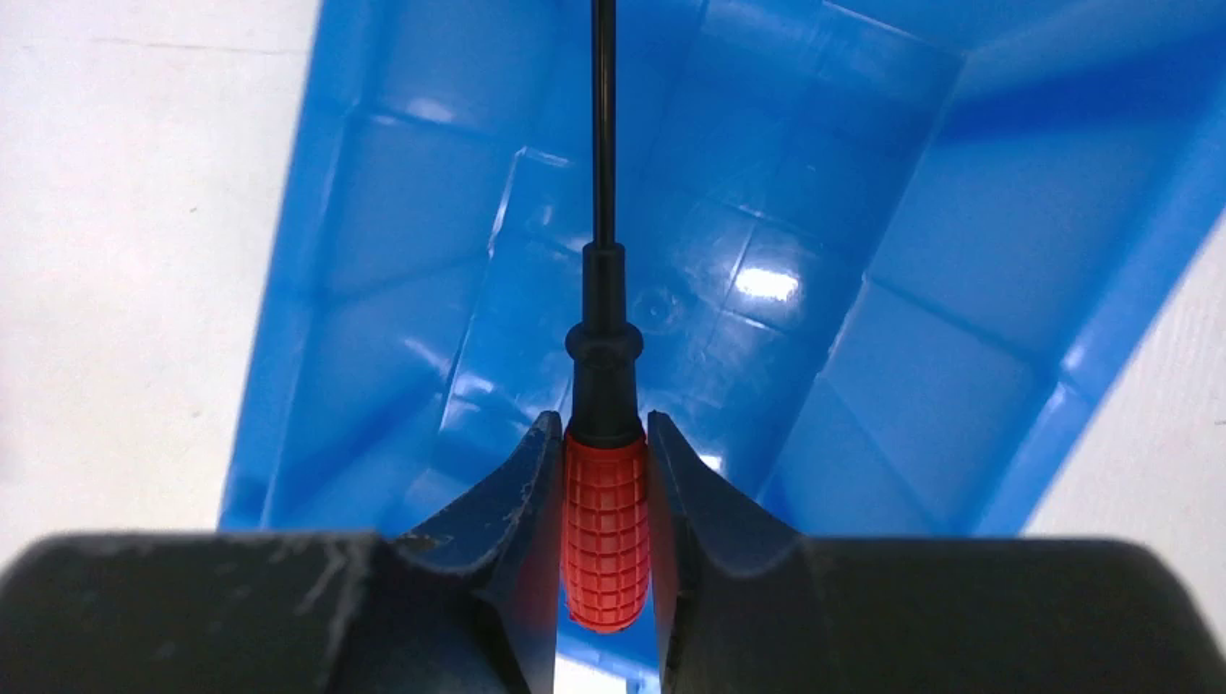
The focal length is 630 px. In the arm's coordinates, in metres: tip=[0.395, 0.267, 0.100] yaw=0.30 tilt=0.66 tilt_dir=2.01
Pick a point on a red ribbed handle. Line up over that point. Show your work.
Red ribbed handle: at (605, 528)
Where the gripper would land: (608, 427)
Error right in the image ≈ 0.001 m
Error up in the image ≈ -0.018 m
Image right, in the arm's axes = (cos(yaw), sin(yaw)) = (cos(0.30), sin(0.30)) = (0.955, 0.296)
Image up, in the arm's axes = (-sin(yaw), cos(yaw)) = (-0.296, 0.955)
Move = error right · image right + error up · image up = 0.001 · (0.955, 0.296) + (-0.018) · (-0.296, 0.955) = (0.006, -0.017) m
New position = tip + move = (0.395, 0.267) + (0.006, -0.017) = (0.401, 0.250) m
Distance to move = √(0.006² + (-0.017)²) = 0.018 m
Already lined up (within 0.02 m)? 0.018 < 0.02, so yes
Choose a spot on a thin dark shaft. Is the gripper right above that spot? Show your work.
Thin dark shaft: at (603, 130)
Where the gripper would land: (608, 427)
Error right in the image ≈ 0.000 m
Error up in the image ≈ 0.066 m
Image right, in the arm's axes = (cos(yaw), sin(yaw)) = (cos(0.30), sin(0.30)) = (0.955, 0.296)
Image up, in the arm's axes = (-sin(yaw), cos(yaw)) = (-0.296, 0.955)
Move = error right · image right + error up · image up = 0.000 · (0.955, 0.296) + 0.066 · (-0.296, 0.955) = (-0.020, 0.063) m
New position = tip + move = (0.395, 0.267) + (-0.020, 0.063) = (0.375, 0.330) m
Distance to move = √((-0.020)² + 0.063²) = 0.066 m
Lined up (within 0.02 m)? 0.066 ≥ 0.02, so no
